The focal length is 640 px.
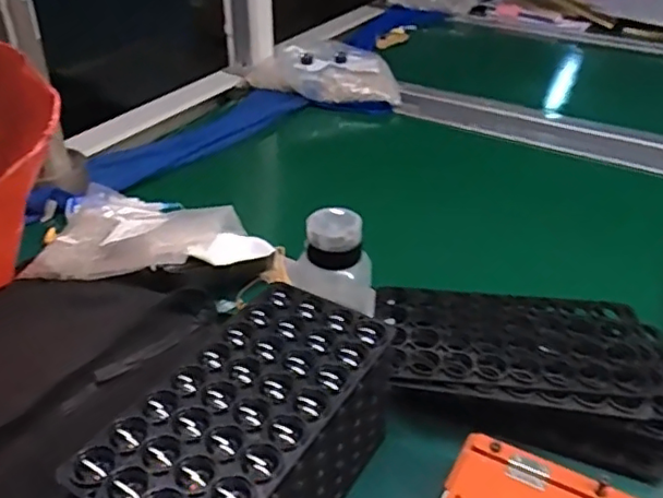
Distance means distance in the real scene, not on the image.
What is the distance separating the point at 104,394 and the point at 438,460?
0.811 ft

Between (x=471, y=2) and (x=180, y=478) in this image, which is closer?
(x=180, y=478)

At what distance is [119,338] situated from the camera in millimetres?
503

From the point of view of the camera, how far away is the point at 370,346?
406mm

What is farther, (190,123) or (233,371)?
(190,123)

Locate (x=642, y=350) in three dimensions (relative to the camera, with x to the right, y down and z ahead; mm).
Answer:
(233, 76, 480)

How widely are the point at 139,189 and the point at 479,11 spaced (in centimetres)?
93.7

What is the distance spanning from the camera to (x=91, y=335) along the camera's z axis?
504 mm

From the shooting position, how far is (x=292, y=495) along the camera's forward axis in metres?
0.353

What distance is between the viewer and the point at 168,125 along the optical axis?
37.81 inches

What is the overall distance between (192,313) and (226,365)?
14.1 cm

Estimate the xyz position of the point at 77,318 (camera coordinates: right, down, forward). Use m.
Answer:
(-0.204, 0.056, 0.515)

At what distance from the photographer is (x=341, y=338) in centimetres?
41.1

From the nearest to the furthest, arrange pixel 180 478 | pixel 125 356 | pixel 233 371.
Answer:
pixel 180 478 < pixel 233 371 < pixel 125 356

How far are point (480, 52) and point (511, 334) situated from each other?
3.537 feet

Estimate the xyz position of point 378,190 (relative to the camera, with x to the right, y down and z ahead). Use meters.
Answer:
(0.076, -0.094, 1.032)

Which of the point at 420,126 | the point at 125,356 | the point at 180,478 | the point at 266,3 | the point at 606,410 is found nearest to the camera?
the point at 180,478

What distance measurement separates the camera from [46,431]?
0.448 meters

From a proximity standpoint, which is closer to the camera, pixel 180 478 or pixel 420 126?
pixel 180 478

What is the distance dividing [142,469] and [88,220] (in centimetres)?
39.8

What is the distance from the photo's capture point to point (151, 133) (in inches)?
36.87

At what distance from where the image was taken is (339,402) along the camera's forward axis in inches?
14.54

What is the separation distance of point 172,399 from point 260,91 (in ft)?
2.446
